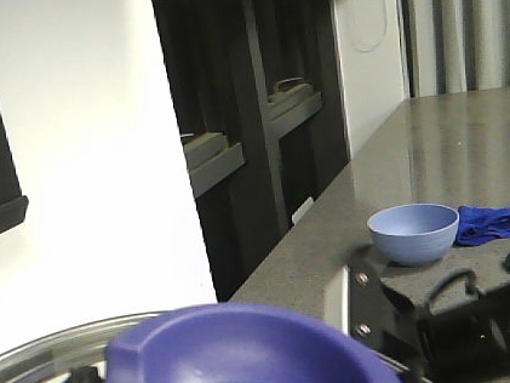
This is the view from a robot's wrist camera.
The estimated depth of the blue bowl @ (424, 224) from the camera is 100 cm.
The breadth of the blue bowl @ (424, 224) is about 13 cm.
